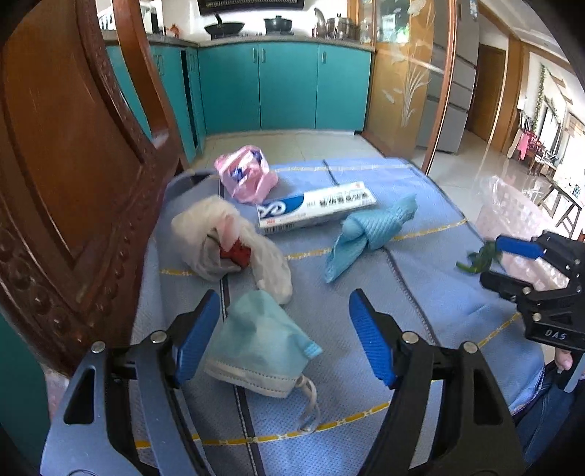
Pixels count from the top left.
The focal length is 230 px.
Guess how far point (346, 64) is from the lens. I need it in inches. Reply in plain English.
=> About 48.6 inches from the camera.
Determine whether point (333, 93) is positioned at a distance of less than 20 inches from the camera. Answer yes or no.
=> No
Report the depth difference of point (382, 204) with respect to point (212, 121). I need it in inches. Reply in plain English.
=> Looks like -45.9 inches.
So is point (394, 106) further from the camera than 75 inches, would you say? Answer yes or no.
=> No
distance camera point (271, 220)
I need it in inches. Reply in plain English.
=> I'd estimate 9.0 inches.
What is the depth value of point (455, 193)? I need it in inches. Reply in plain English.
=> I'd say 45.3 inches.
